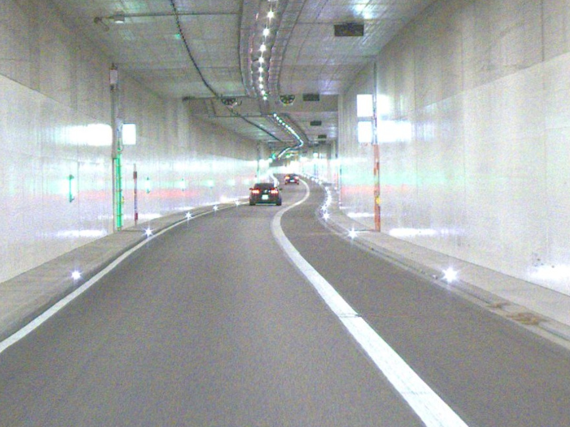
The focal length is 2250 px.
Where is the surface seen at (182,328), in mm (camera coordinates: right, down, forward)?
(-1020, 1134, 22259)

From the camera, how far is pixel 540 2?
32.3m

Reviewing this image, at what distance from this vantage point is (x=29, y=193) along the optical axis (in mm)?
33566

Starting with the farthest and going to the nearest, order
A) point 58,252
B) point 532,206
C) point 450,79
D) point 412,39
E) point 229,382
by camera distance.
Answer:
point 412,39
point 450,79
point 58,252
point 532,206
point 229,382

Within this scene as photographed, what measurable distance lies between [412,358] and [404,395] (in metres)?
3.12

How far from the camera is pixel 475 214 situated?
41821mm

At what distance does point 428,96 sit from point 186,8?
7.55 metres

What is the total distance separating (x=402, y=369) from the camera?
17.6m

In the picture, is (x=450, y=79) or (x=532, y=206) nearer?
(x=532, y=206)

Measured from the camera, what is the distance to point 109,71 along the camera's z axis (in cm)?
5527

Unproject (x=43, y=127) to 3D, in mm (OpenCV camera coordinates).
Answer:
(-3876, -1369, 36086)

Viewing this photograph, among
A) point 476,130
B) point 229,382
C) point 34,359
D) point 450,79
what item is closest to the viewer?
point 229,382

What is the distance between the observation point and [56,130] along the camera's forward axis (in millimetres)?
39029

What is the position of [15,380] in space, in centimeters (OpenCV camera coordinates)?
(-197, 121, 1641)

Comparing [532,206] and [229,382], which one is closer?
[229,382]

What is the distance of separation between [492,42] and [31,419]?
2543 centimetres

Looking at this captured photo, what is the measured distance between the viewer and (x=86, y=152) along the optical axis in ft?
150

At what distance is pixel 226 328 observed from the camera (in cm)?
2229

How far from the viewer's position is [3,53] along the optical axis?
101 ft

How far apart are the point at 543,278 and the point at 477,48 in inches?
393

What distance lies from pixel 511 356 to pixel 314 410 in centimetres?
473

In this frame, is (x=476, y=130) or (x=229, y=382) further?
(x=476, y=130)

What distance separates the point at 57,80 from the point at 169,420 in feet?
84.9
